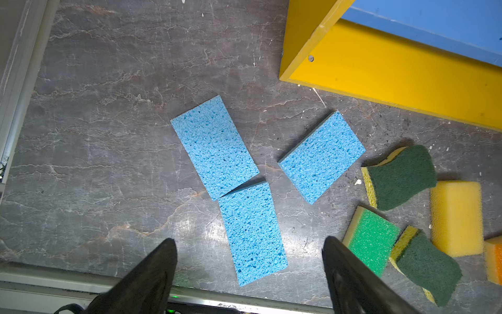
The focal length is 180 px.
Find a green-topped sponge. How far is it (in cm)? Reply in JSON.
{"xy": [403, 174], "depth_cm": 27.6}
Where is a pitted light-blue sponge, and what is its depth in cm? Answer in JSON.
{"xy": [246, 206], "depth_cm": 24.9}
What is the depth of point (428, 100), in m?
0.303
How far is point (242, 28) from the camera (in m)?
0.269
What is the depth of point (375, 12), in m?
0.139
